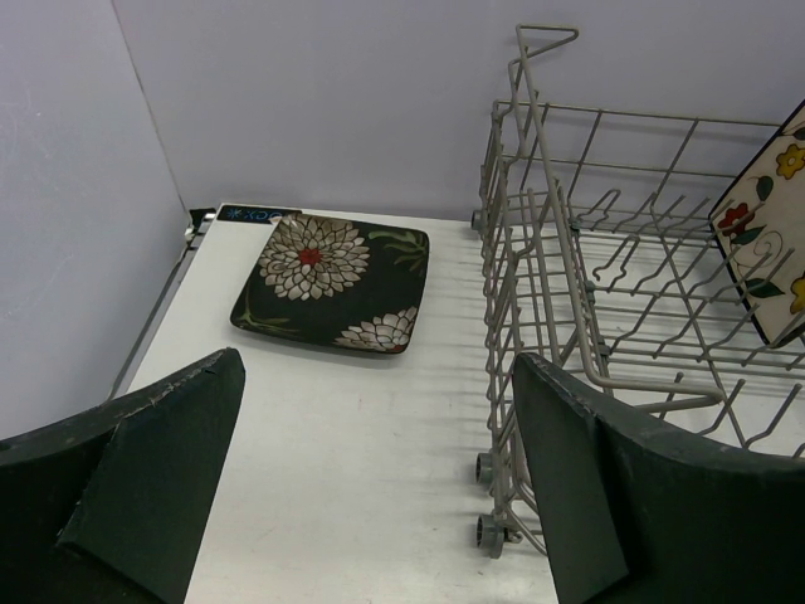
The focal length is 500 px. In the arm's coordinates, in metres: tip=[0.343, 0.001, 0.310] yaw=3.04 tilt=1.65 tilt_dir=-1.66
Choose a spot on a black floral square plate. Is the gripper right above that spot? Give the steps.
Black floral square plate: pixel (333, 282)
Going straight down, the gripper lands: below the picture
Gap right in the picture ≈ -0.052 m
Gap up in the picture ≈ 0.323 m
Picture right, in the arm's axes = (cos(yaw), sin(yaw)) = (cos(3.04), sin(3.04)) = (-0.995, 0.101)
Picture up, in the arm's axes = (-sin(yaw), cos(yaw)) = (-0.101, -0.995)
Move = gap right * picture right + gap up * picture up = -0.052 * (-0.995, 0.101) + 0.323 * (-0.101, -0.995) = (0.019, -0.327) m
Target = tip + move = (0.343, 0.001) + (0.019, -0.327) = (0.362, -0.326) m
Length of the move = sqrt(0.019^2 + (-0.327)^2) = 0.328 m
Lined up (within 0.02 m)? 0.328 >= 0.02, so no
